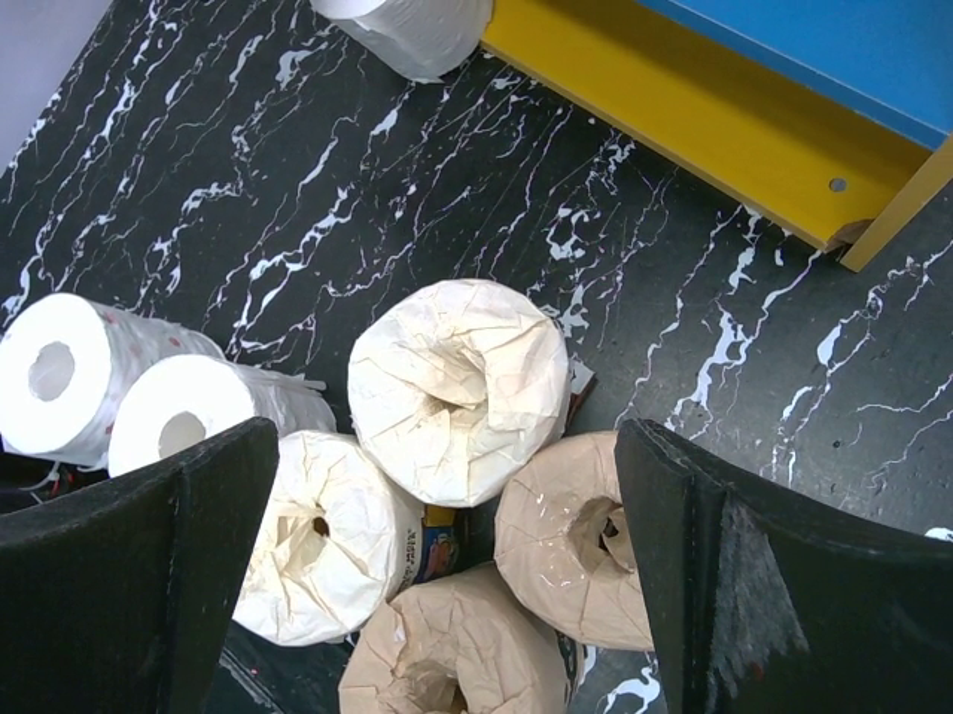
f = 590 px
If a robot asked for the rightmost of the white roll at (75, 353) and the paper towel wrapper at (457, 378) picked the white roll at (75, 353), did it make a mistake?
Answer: yes
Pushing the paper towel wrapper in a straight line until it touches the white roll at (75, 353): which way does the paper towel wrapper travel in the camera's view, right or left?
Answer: left
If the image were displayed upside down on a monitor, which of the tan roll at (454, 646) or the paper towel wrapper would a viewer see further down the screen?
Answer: the paper towel wrapper
